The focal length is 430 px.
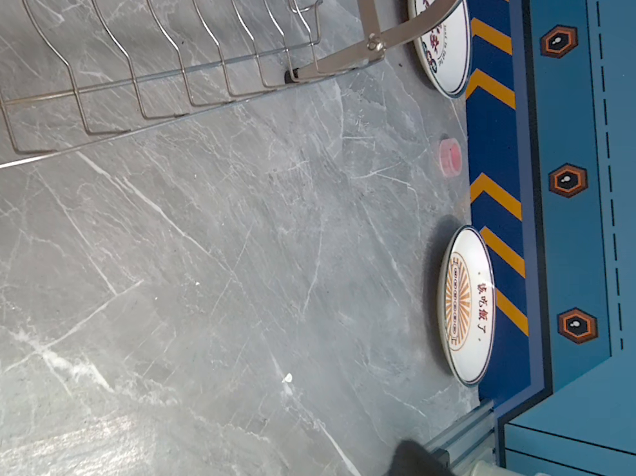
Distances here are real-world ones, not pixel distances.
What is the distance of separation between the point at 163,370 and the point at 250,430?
101 millimetres

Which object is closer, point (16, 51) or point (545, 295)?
point (16, 51)

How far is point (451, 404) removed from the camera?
0.675 m

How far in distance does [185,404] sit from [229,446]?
0.055 meters

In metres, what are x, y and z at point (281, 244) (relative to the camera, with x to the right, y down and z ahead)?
(-0.033, 0.005, 0.371)

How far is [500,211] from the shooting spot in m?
0.816

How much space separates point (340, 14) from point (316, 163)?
15.7 centimetres

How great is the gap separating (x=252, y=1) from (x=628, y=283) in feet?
2.103

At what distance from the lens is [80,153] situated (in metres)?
0.216

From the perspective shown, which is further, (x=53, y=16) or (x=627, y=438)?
(x=627, y=438)

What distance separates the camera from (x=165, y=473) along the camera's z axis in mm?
265

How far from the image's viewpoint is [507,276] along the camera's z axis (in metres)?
0.811

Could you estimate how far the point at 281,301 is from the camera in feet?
1.209

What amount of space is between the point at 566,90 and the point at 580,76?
23 millimetres

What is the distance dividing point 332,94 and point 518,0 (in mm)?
510

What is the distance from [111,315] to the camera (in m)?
0.233

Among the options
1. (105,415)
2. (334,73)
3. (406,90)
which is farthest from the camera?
(406,90)

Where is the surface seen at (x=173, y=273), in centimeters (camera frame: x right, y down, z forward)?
(-9.5, 2.2, 27.3)

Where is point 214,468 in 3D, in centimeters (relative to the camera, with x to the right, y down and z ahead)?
(-7.3, 15.1, 30.1)

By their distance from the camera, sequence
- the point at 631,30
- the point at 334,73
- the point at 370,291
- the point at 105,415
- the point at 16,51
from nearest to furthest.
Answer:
1. the point at 16,51
2. the point at 105,415
3. the point at 334,73
4. the point at 370,291
5. the point at 631,30

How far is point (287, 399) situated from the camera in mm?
373

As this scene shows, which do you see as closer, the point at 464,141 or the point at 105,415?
the point at 105,415

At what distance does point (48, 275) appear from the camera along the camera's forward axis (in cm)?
20.0
